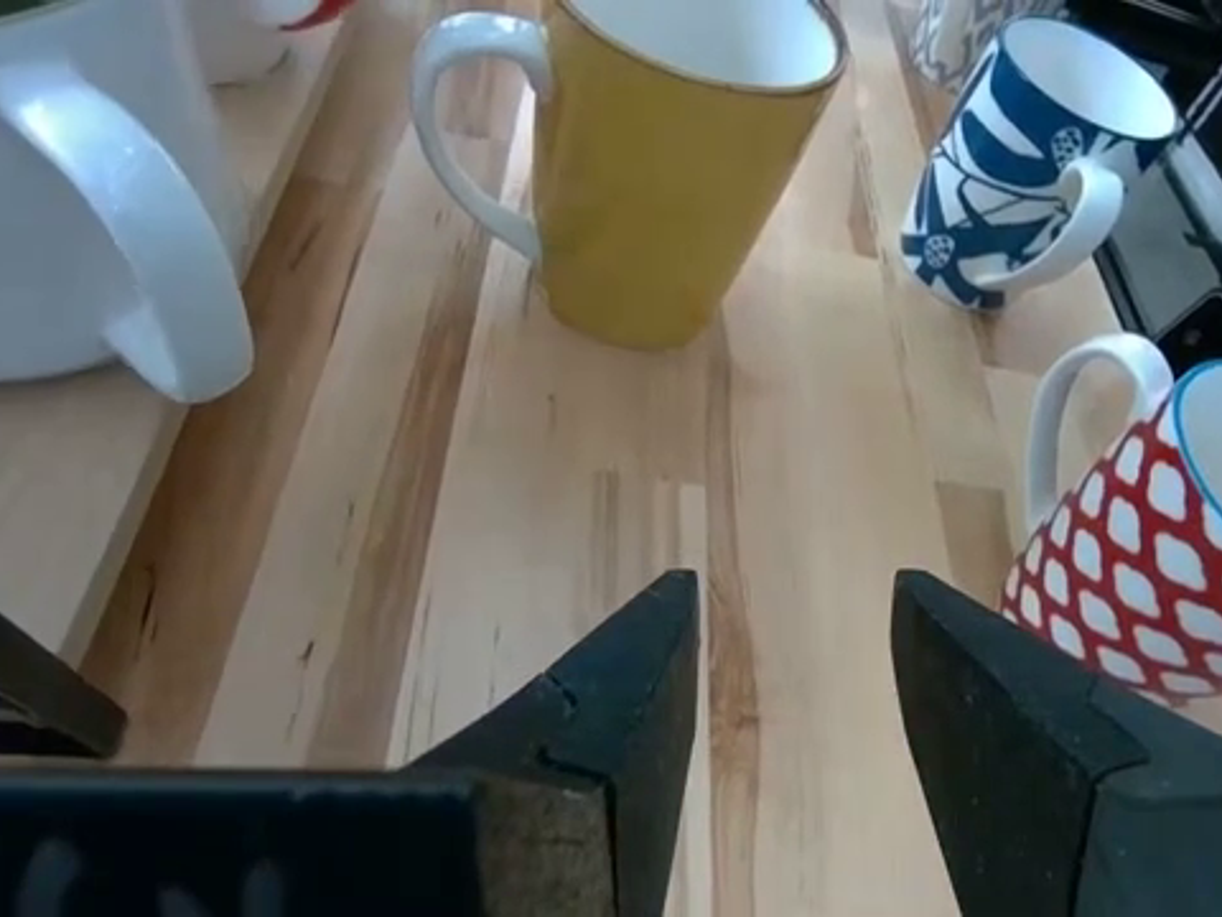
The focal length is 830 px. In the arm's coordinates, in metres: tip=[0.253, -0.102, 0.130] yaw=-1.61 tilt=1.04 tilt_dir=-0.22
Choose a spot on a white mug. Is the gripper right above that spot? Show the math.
White mug: pixel (39, 207)
Where the gripper would land: (614, 855)
Error right in the image ≈ -0.136 m
Error up in the image ≈ 0.080 m
Image right, in the arm's axes = (cos(yaw), sin(yaw)) = (cos(-1.61), sin(-1.61)) = (-0.039, -0.999)
Image up, in the arm's axes = (-sin(yaw), cos(yaw)) = (0.999, -0.039)
Move = error right · image right + error up · image up = -0.136 · (-0.039, -0.999) + 0.080 · (0.999, -0.039) = (0.085, 0.133) m
New position = tip + move = (0.253, -0.102) + (0.085, 0.133) = (0.338, 0.031) m
Length of the move = √(0.085² + 0.133²) = 0.158 m
Lined up (within 0.02 m)? 0.158 ≥ 0.02, so no
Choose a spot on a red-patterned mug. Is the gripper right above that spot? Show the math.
Red-patterned mug: pixel (1210, 551)
Where the gripper would land: (614, 855)
Error right in the image ≈ 0.129 m
Error up in the image ≈ 0.058 m
Image right, in the arm's axes = (cos(yaw), sin(yaw)) = (cos(-1.61), sin(-1.61)) = (-0.039, -0.999)
Image up, in the arm's axes = (-sin(yaw), cos(yaw)) = (0.999, -0.039)
Move = error right · image right + error up · image up = 0.129 · (-0.039, -0.999) + 0.058 · (0.999, -0.039) = (0.053, -0.131) m
New position = tip + move = (0.253, -0.102) + (0.053, -0.131) = (0.306, -0.233) m
Length of the move = √(0.053² + (-0.131)²) = 0.141 m
Lined up (within 0.02 m)? 0.141 ≥ 0.02, so no
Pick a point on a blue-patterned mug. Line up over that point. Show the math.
Blue-patterned mug: pixel (1017, 166)
Where the gripper would land: (614, 855)
Error right in the image ≈ 0.125 m
Error up in the image ≈ 0.243 m
Image right, in the arm's axes = (cos(yaw), sin(yaw)) = (cos(-1.61), sin(-1.61)) = (-0.039, -0.999)
Image up, in the arm's axes = (-sin(yaw), cos(yaw)) = (0.999, -0.039)
Move = error right · image right + error up · image up = 0.125 · (-0.039, -0.999) + 0.243 · (0.999, -0.039) = (0.238, -0.134) m
New position = tip + move = (0.253, -0.102) + (0.238, -0.134) = (0.491, -0.236) m
Length of the move = √(0.238² + (-0.134)²) = 0.273 m
Lined up before the move (within 0.02 m)? 0.273 ≥ 0.02, so no
